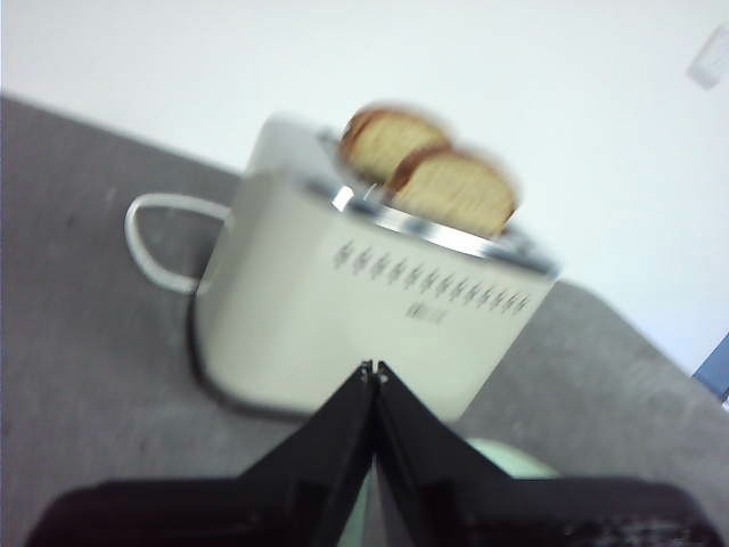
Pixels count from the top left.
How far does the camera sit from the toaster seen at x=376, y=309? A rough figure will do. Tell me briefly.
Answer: Somewhere near 0.35 m.
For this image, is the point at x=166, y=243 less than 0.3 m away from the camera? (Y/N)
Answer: N
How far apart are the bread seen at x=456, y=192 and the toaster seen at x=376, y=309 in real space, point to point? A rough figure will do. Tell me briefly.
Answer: Just about 0.10 m.
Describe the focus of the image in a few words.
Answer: soft and slightly blurry
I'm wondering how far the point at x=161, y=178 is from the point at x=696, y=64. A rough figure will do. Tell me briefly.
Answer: Somewhere around 0.96 m.
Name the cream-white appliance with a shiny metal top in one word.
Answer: toaster
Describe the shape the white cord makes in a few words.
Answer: a curved loop
